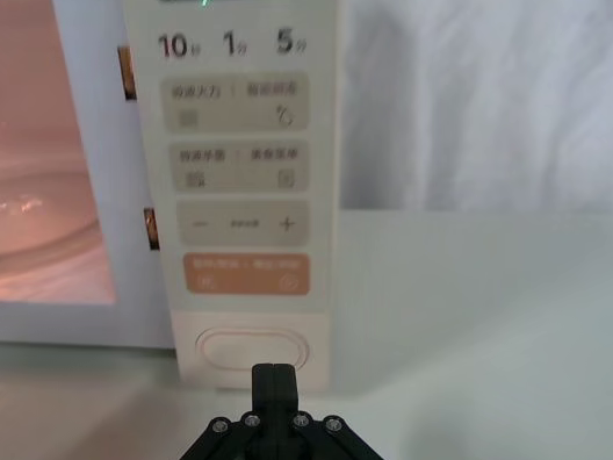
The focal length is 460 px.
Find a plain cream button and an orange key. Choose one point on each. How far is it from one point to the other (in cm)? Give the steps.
Plain cream button: at (253, 349), depth ≈ 23.5 cm
Orange key: at (245, 274), depth ≈ 21.5 cm
Difference in the image plane ≈ 4.1 cm
Depth difference = 23.5 − 21.5 = 2.0 cm
Total distance = √(difference in the image plane² + depth difference²) = √(4.1² + 2.0²) = 4.6 cm
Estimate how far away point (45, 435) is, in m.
0.243
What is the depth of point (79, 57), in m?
0.180
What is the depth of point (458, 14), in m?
0.462
